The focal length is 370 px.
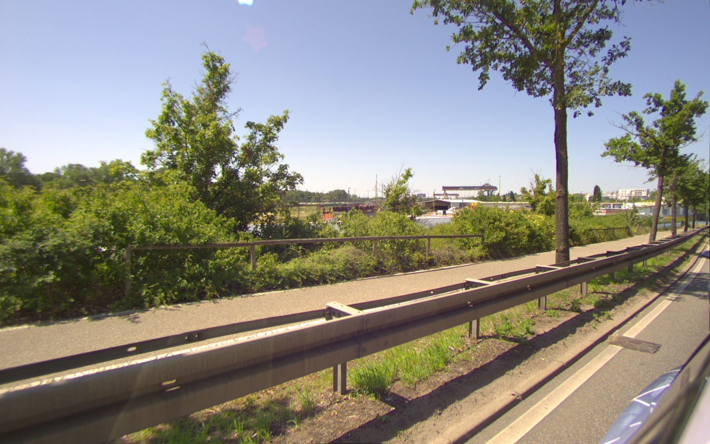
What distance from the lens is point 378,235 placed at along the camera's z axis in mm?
8337

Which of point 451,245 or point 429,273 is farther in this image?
point 451,245

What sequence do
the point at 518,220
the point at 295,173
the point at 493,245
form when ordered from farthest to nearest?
the point at 518,220
the point at 493,245
the point at 295,173

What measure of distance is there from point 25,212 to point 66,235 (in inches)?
44.6

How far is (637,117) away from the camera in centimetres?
1508

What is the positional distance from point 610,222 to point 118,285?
2789 centimetres

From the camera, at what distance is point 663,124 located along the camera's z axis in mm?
15601

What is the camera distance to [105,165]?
29.2 ft

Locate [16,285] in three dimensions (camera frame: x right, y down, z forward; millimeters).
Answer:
(-4033, 782, 4441)

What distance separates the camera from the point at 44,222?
495 cm

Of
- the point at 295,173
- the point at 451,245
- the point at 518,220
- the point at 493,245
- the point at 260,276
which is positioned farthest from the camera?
the point at 518,220

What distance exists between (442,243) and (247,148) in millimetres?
6219

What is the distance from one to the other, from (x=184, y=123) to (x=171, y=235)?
3.31 metres

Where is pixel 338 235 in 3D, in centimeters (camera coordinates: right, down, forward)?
(-30, 42, 892)

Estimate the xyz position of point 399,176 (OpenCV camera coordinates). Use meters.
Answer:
(2.57, -2.08, 19.08)

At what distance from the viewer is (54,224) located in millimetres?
5090

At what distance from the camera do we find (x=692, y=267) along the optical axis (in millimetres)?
11150

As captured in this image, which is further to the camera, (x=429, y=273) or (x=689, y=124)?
(x=689, y=124)

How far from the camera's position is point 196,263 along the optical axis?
18.1ft

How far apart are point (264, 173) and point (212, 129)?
2648 mm

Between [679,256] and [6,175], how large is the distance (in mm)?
18006

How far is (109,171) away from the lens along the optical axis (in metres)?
8.90

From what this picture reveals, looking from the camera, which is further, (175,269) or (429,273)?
(429,273)
